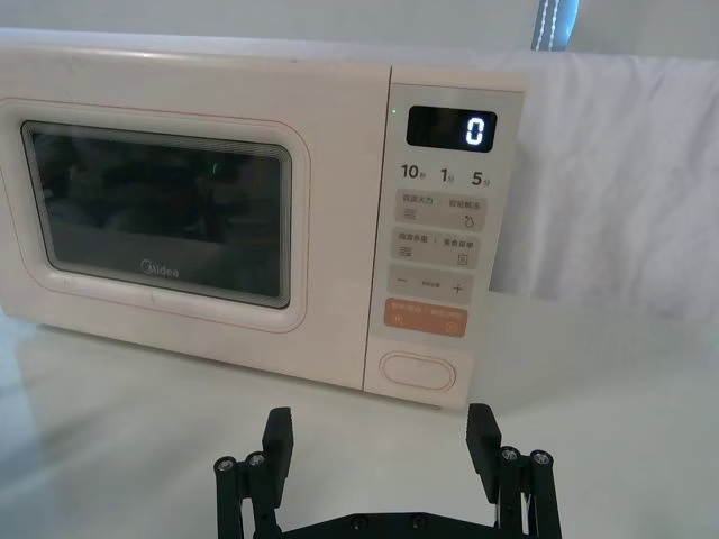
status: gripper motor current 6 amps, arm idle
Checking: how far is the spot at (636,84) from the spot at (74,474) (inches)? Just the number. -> 27.2
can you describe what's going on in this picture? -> a pale microwave sits on a white, slightly shiny surface, with its door closed and its control panel facing the camera. two black gripper fingers reach in from the bottom, and a wrinkled white cloth hangs behind on the right.
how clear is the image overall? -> it's a bit soft and hazy, so the small print on the panel is hard to read.
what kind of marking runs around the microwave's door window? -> a thin reddish outline with rounded corners
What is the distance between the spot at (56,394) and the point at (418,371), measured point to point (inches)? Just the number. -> 11.1
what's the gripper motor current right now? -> 6 amps
